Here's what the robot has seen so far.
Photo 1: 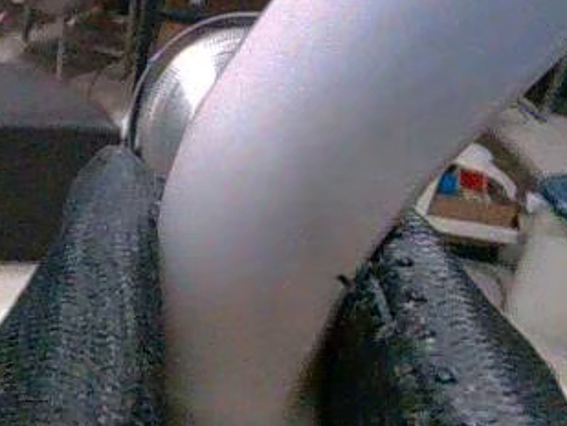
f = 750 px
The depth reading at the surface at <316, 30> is 6.6 cm.
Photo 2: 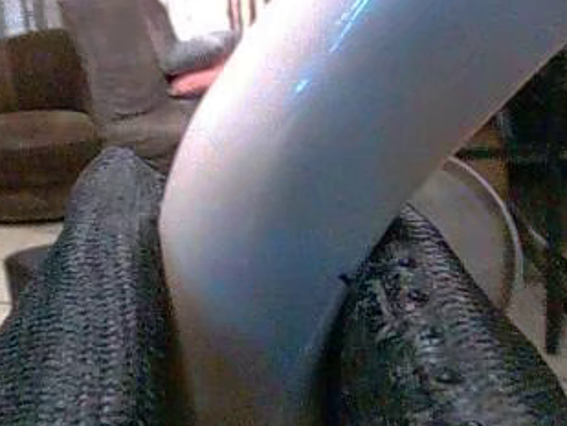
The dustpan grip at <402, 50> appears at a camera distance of 6.8 cm.
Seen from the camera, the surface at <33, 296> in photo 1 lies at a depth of 6.6 cm.
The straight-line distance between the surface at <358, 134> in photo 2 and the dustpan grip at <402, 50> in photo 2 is 0.9 cm.
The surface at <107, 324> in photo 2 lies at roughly 6.3 cm from the camera.
